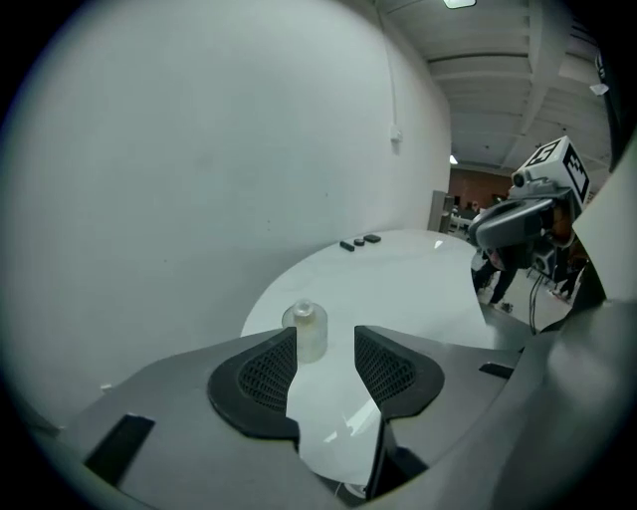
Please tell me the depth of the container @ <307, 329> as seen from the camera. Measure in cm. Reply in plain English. The photo places the container @ <307, 329> at a depth of 19.0 cm.
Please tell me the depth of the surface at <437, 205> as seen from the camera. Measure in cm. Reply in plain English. The photo places the surface at <437, 205> at a depth of 136.9 cm.
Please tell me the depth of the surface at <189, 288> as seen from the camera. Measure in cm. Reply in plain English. The photo places the surface at <189, 288> at a depth of 36.8 cm.
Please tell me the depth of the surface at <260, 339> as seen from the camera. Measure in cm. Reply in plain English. The photo places the surface at <260, 339> at a depth of 7.2 cm.
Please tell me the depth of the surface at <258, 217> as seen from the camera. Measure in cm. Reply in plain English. The photo places the surface at <258, 217> at a depth of 44.3 cm.
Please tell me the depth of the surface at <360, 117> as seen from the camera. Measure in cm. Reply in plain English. The photo places the surface at <360, 117> at a depth of 52.5 cm.
